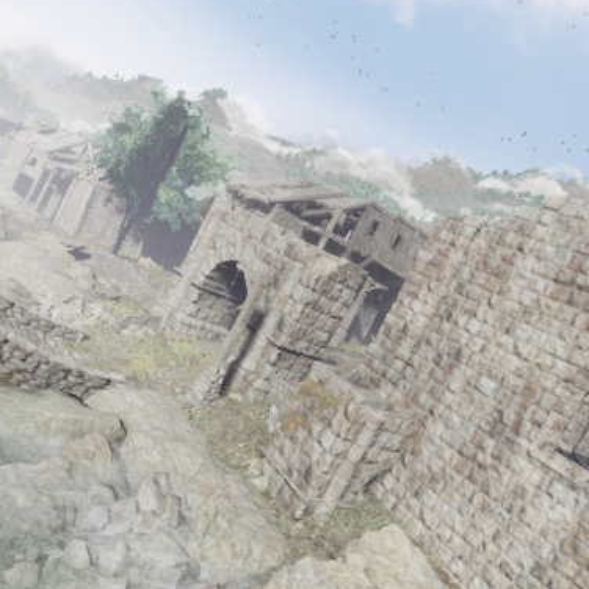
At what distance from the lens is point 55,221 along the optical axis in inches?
1768

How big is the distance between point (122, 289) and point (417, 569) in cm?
2095

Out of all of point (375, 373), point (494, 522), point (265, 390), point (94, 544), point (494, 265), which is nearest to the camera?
point (94, 544)

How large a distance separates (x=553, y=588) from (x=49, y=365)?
1378 cm

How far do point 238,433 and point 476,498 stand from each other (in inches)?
276

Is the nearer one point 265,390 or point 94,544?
point 94,544

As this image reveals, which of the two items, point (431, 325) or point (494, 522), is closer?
point (494, 522)

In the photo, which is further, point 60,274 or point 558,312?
point 60,274

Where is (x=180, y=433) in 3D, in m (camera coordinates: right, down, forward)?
(-3.42, 4.16, 14.67)

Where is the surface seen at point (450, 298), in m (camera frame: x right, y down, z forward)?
(4.45, 0.14, 14.77)

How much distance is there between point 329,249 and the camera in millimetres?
33208

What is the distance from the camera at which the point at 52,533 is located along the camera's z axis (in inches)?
392

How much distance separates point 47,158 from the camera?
5073cm

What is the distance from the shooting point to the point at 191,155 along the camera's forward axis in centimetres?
3727

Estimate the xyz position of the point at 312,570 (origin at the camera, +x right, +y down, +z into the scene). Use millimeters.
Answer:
(312, 5109, 9151)

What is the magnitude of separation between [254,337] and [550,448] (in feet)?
33.0

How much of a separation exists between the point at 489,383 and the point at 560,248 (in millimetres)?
3842

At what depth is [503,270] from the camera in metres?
14.0

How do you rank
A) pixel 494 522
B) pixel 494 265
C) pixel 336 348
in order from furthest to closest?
pixel 336 348 → pixel 494 265 → pixel 494 522

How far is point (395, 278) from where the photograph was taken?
3515cm

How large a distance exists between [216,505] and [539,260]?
10.3 meters

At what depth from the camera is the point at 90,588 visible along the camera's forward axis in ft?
30.0

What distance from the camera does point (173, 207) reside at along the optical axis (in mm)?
37476
